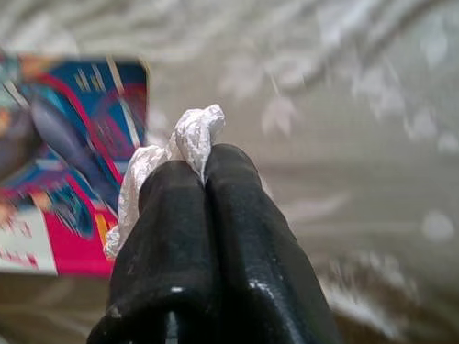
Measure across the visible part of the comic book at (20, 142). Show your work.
Real size ≈ 14.4 cm
Endpoints: (15, 272), (24, 55)
Size in the image = √((24 - 15)² + (272 - 55)²) = 217 px
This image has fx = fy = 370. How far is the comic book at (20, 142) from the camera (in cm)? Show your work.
Distance from the camera = focal length × real size / size in the image = 370 × 14.4 / 217 = 24.6 cm
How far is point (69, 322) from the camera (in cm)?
26.7
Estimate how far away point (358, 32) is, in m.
0.281
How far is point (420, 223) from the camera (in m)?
0.259
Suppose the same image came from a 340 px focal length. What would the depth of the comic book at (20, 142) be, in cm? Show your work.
Distance from the camera = focal length × real size / size in the image = 340 × 14.4 / 217 = 22.6 cm
